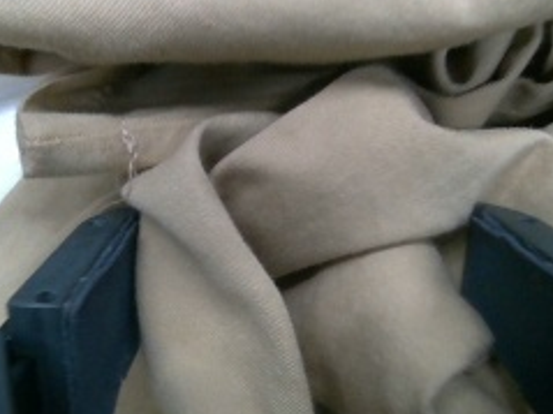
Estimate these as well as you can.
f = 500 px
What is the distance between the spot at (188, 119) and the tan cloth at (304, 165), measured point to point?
2.1 centimetres
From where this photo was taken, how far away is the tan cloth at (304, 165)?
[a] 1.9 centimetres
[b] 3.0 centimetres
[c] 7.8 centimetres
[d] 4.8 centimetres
c
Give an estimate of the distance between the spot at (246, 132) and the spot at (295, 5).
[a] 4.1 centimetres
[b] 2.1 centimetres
b
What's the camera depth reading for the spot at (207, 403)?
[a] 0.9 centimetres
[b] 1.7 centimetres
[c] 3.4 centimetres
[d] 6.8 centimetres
d
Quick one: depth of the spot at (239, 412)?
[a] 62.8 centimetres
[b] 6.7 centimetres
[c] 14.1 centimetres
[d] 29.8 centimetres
b
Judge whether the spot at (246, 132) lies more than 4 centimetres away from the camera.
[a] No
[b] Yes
b
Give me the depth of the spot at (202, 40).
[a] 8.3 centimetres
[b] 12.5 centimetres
a
